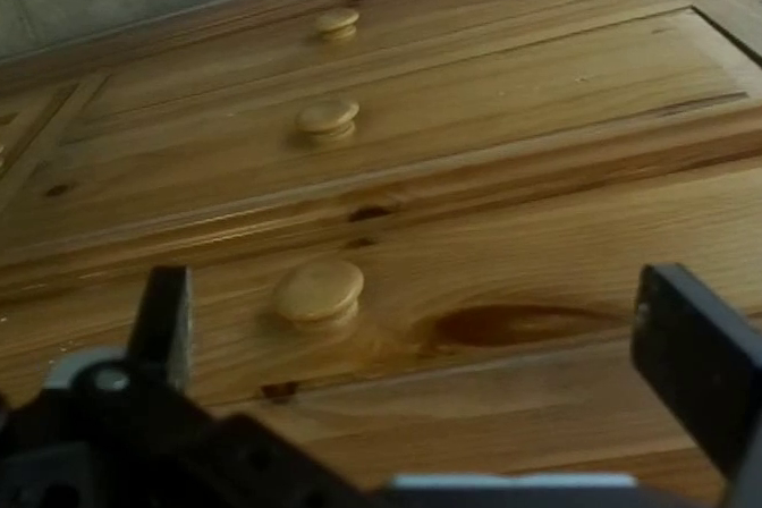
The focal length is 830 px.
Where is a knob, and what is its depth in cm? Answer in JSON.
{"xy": [320, 295], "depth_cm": 38.9}
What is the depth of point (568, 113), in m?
0.508
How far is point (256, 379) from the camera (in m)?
0.373
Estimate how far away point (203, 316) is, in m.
0.430
